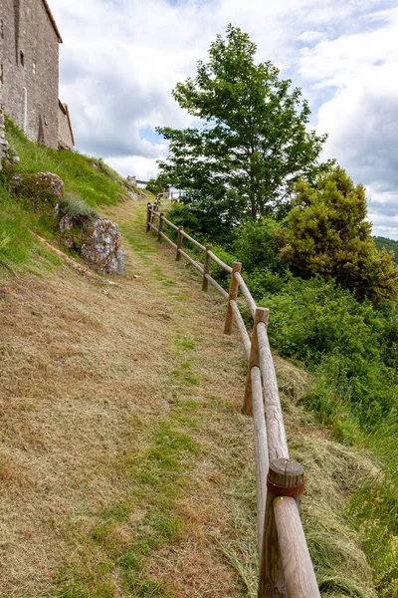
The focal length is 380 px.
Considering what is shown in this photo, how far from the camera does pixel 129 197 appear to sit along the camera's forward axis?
23672mm

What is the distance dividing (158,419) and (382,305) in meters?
6.55

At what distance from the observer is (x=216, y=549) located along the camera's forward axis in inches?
92.1

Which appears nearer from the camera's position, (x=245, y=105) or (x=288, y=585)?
(x=288, y=585)

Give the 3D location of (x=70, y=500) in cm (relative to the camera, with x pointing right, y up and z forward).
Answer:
(-84, -131, 248)

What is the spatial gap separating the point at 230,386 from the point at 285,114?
10.5 m

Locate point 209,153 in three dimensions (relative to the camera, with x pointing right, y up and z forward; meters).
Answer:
(0.34, 4.70, 12.40)

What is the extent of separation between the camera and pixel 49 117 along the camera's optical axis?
768 inches

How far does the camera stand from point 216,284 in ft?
23.3

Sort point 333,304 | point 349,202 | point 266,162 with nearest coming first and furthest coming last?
1. point 333,304
2. point 349,202
3. point 266,162

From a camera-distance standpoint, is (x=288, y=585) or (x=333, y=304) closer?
(x=288, y=585)

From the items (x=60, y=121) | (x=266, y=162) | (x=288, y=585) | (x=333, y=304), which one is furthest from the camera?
(x=60, y=121)

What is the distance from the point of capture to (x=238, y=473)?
298cm

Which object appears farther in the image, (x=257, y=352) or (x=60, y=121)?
(x=60, y=121)

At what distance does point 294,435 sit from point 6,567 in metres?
2.43

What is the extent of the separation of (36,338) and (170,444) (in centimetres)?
189

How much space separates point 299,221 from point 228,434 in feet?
21.2

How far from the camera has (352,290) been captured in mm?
8539

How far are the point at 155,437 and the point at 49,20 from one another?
72.5 ft

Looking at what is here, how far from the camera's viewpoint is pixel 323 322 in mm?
5707

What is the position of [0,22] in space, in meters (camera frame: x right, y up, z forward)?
(-5.84, 8.12, 11.22)

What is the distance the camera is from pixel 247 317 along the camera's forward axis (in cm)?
670

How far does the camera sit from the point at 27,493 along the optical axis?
2451mm
